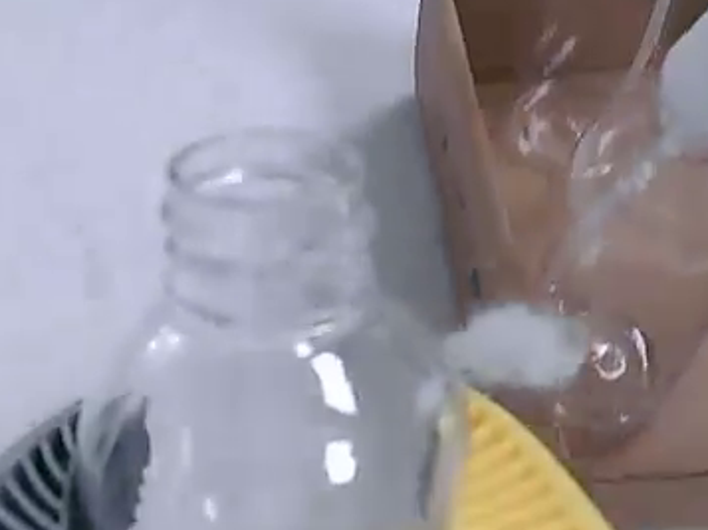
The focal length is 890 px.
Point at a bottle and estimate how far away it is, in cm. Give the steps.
Position in the image: (262, 447)
Endpoints: (80, 437), (441, 437)
Size in pixels = 441 − 80 = 361 px
True size ≈ 5.3 cm
Depth = focal length × true size / size in pixels = 890 × 5.3 / 361 = 13.1 cm
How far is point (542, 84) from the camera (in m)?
0.262
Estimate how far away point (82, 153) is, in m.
0.311
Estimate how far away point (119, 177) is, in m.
0.304
